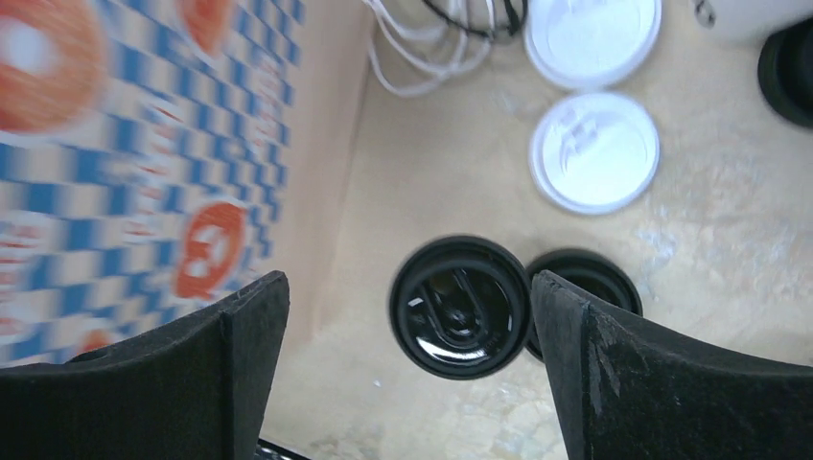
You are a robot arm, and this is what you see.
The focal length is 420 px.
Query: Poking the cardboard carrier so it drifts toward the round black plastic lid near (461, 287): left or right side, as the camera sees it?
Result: left
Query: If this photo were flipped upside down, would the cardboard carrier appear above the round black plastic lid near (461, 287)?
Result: no
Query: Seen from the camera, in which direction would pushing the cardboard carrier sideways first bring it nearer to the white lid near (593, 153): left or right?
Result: right
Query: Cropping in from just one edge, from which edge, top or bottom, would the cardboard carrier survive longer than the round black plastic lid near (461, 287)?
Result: bottom
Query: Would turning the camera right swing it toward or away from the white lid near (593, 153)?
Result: toward
